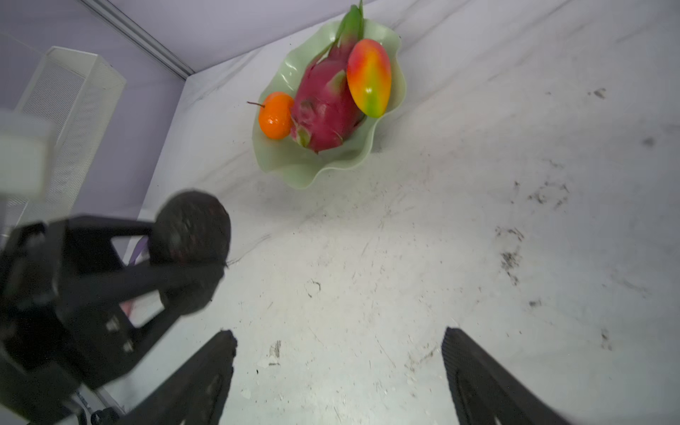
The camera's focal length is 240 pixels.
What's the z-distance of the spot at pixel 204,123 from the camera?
56.4 centimetres

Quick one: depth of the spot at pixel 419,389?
22.4 centimetres

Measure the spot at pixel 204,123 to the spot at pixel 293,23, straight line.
29.0 centimetres

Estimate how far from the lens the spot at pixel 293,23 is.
50.9 centimetres

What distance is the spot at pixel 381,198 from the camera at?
29.5 centimetres

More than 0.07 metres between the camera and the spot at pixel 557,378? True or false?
True

